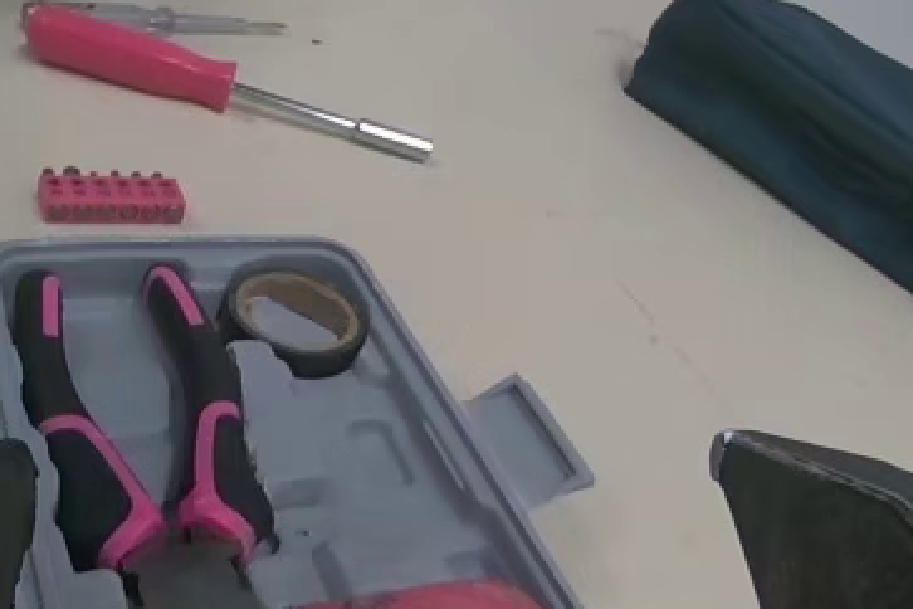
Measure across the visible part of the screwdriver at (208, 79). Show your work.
True size ≈ 16.9 cm
Opposite edges: (27, 28), (431, 142)
Apparent size = √((431 - 27)² + (142 - 28)²) = 420 px
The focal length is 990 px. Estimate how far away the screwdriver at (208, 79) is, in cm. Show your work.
Depth = focal length × true size / apparent size = 990 × 16.9 / 420 = 39.8 cm
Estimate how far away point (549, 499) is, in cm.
25.3
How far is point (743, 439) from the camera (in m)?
0.098
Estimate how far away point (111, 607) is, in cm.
20.1
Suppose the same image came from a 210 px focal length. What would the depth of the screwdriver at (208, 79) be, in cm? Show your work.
Depth = focal length × true size / apparent size = 210 × 16.9 / 420 = 8.4 cm
